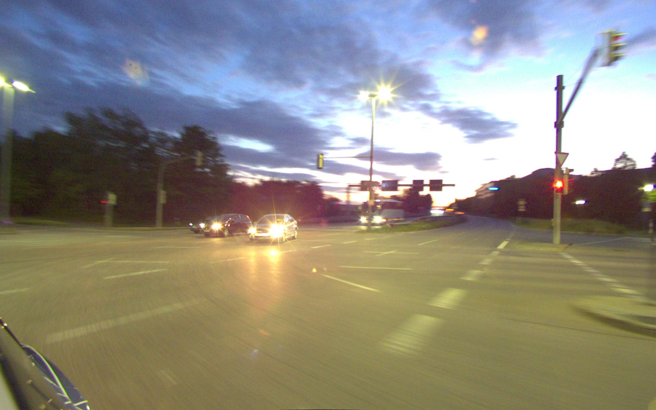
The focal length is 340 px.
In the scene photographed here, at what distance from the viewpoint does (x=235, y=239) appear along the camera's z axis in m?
20.5

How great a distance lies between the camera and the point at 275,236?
17.4 m

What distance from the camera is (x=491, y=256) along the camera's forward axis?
12.3m

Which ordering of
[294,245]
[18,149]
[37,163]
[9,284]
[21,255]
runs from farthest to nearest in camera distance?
1. [37,163]
2. [18,149]
3. [294,245]
4. [21,255]
5. [9,284]

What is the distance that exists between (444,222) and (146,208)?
37387 millimetres

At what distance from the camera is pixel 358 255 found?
12850 millimetres

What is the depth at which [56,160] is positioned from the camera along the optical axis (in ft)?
140

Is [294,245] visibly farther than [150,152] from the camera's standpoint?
No

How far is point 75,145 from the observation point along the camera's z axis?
129ft

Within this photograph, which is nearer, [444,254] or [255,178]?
[444,254]

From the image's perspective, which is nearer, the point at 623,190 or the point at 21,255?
the point at 21,255

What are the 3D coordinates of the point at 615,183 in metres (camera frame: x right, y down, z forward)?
(40.46, -2.77, 47.08)

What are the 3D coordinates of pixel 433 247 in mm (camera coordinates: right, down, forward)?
(5139, 1956, 15889)

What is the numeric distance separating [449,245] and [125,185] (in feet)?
131

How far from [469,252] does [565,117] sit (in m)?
7.51

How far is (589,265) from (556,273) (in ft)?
8.64

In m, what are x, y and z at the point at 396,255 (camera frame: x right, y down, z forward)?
(2.72, 1.86, 12.66)

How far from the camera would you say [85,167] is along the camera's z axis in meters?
41.9

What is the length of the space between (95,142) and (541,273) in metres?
48.0

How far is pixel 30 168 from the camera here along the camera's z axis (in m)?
41.0

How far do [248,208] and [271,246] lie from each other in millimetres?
36670

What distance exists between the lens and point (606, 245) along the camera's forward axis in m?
16.8

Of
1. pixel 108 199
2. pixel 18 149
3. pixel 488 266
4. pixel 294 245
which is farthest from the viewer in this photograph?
pixel 18 149
